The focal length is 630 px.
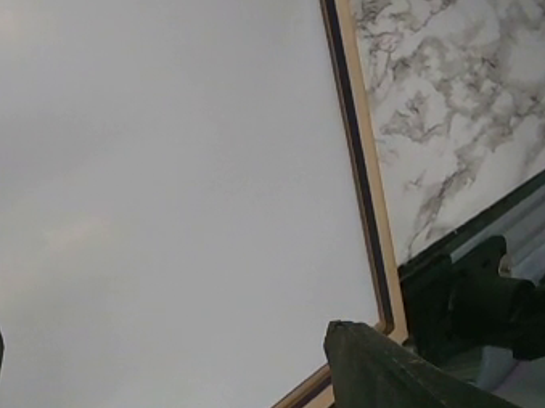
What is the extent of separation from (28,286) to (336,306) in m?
0.250

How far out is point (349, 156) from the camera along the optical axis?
48.5 cm

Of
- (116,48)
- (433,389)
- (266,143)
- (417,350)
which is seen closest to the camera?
(433,389)

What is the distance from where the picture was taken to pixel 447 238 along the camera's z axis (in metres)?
0.595

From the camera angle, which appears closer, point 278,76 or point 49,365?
point 49,365

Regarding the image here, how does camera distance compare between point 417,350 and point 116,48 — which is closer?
point 116,48

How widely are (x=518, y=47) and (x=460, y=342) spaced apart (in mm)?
310

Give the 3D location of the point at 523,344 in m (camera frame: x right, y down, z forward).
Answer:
(0.202, 0.115, 0.529)

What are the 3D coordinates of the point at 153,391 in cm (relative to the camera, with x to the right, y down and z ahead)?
(-7.0, 11.0, 35.8)

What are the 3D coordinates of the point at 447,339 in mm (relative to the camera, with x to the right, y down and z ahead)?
(158, 124, 584)

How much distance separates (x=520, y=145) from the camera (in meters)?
0.694

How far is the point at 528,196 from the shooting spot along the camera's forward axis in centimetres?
70.6

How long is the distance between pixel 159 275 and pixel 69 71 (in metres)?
0.124

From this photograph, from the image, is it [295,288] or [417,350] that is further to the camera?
[417,350]

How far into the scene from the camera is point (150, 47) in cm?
35.3

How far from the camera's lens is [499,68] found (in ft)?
2.142

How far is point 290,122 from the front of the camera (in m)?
0.437

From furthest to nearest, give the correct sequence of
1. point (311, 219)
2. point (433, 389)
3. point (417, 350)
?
point (417, 350) > point (311, 219) > point (433, 389)

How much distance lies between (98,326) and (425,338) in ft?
1.066

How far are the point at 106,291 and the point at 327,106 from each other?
21.7cm

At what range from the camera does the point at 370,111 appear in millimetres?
504

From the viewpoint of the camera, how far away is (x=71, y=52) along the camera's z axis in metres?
0.317

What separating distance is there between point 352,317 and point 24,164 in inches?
11.35
